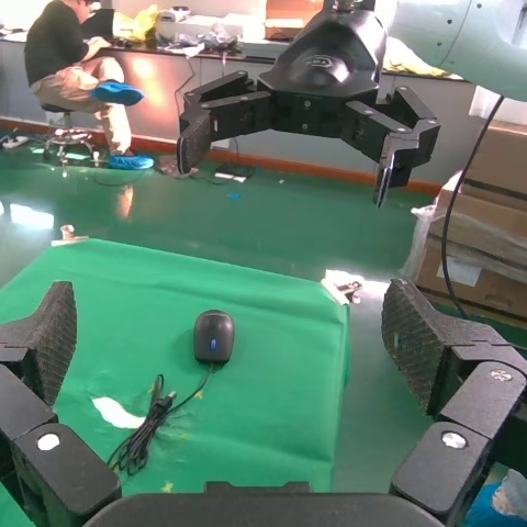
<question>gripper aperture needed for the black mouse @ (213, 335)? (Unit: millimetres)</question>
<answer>Probably around 59 mm.</answer>
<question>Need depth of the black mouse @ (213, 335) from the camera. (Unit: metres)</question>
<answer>It's about 0.690 m away.</answer>
